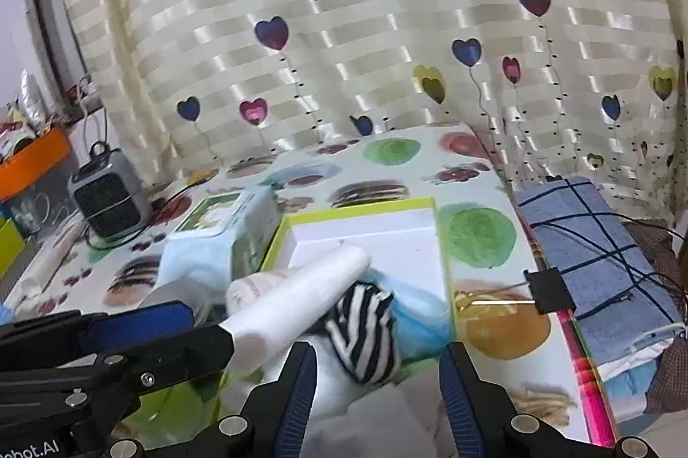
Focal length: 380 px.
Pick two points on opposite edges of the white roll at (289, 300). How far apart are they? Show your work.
Real size ≈ 2.7 cm
Edge pixels: (278, 284), (308, 327)
Apparent size = √((308 − 278)² + (327 − 284)²) = 52 px
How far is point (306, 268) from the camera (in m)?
0.208
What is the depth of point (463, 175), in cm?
44.7
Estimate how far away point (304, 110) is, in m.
0.642
